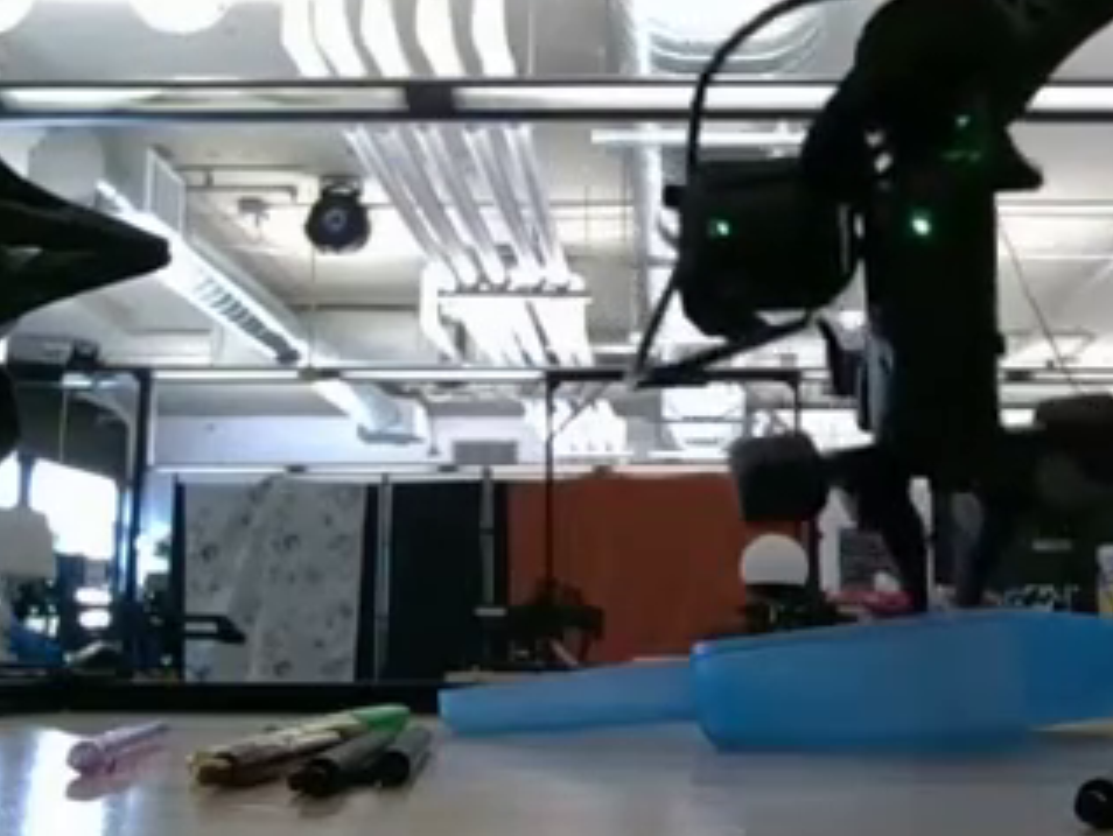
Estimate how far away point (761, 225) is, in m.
0.480
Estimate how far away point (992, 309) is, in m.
0.481
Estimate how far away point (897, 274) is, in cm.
47.1
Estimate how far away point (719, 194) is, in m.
0.494
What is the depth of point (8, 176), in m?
0.435
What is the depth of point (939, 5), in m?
0.458
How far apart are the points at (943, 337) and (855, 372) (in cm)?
7.8
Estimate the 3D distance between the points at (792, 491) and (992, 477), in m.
0.097
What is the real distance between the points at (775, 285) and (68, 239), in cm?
27.3
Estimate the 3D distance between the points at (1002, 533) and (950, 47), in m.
0.206
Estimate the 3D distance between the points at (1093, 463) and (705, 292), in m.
0.185
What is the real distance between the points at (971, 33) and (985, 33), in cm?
0.6
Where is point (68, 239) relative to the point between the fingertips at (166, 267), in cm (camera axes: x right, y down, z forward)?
-2.4, -0.4, -2.5
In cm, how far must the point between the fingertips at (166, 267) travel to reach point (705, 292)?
21.7
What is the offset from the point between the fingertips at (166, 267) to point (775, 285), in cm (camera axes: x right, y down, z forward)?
23.9, -0.3, 4.6
